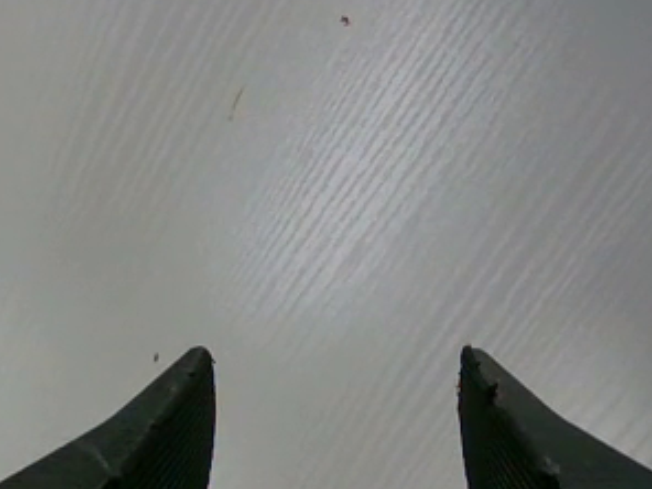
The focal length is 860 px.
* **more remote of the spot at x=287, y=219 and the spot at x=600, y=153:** the spot at x=287, y=219
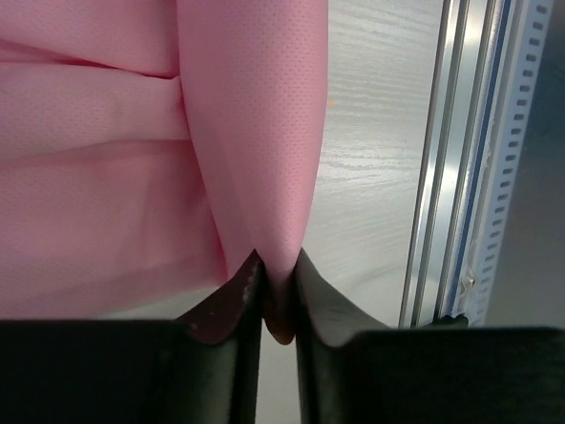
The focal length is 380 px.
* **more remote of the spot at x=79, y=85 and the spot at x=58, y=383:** the spot at x=79, y=85
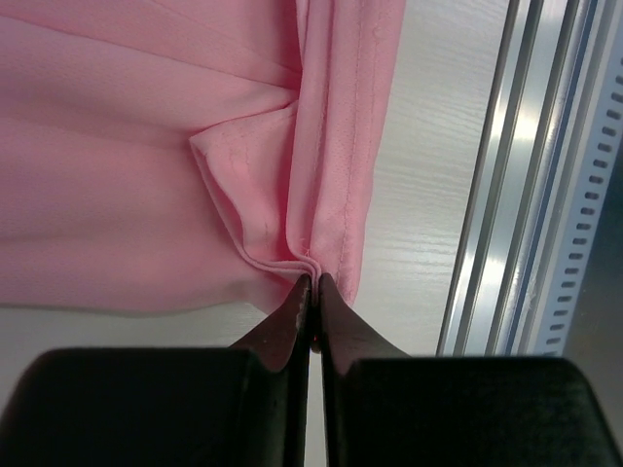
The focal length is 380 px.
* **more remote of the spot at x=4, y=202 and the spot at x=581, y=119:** the spot at x=581, y=119
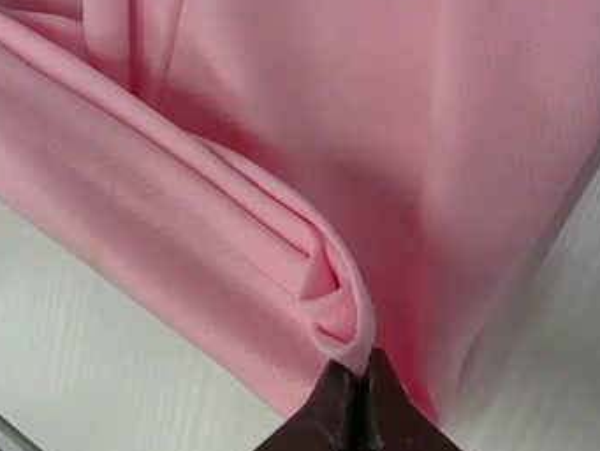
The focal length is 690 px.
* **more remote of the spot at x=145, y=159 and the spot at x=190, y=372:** the spot at x=190, y=372
